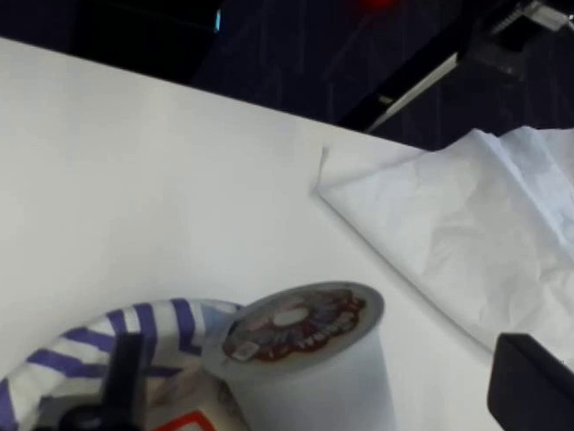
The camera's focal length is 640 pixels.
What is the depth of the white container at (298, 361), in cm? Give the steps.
Real span: about 4.0 cm
Opposite edges: (236, 401), (387, 382)
Apparent span = sqrt((387 - 236)^2 + (401 - 382)^2) = 152 px
Distance from the camera = focal length * real span / apparent span = 640 * 4.0 / 152 = 16.8 cm
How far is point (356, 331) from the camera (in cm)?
16.2
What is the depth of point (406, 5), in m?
1.29
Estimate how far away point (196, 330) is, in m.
0.20
